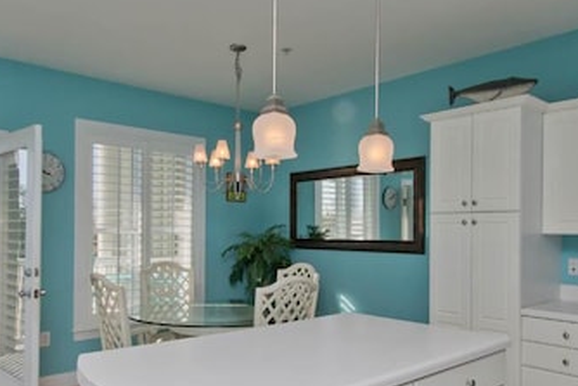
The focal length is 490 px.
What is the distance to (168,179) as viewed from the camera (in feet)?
15.4

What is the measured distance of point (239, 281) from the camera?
4.99 m

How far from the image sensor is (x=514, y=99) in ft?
9.62

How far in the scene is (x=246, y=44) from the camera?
11.4 ft

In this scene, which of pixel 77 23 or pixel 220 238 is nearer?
pixel 77 23

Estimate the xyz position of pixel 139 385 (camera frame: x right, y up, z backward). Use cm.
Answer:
(-39, -51, -126)

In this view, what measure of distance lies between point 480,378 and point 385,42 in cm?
237

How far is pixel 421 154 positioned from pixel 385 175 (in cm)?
37

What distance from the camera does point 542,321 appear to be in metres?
2.76

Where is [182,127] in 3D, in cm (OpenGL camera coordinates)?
(-103, 62, -484)

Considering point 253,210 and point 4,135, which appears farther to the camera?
point 253,210

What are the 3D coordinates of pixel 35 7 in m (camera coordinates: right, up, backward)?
(-1.47, 1.06, -2.96)

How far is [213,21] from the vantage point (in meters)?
3.13

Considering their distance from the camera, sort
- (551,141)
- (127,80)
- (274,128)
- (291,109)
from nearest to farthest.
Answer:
1. (274,128)
2. (551,141)
3. (127,80)
4. (291,109)

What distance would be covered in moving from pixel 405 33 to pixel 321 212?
200 centimetres

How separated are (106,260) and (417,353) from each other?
3.27 metres

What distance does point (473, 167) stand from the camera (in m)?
3.14

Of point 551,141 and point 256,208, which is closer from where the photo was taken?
point 551,141

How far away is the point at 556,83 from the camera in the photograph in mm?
3325

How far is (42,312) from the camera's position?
3857 millimetres

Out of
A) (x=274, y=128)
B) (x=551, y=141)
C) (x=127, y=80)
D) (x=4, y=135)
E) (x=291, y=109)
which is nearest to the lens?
(x=274, y=128)

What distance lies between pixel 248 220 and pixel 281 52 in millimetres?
2138

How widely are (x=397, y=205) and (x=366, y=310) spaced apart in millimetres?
987
